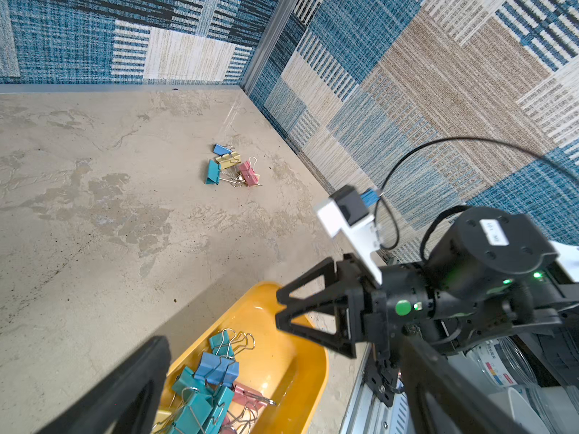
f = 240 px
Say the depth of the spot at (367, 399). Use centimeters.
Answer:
44.5 centimeters
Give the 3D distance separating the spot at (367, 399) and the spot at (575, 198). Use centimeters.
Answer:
55.9 centimeters
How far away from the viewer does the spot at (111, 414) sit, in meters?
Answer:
0.062 meters
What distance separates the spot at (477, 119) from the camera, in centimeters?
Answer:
52.9 centimeters
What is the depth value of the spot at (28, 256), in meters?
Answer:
0.280 meters
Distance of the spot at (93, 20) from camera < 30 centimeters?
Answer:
no
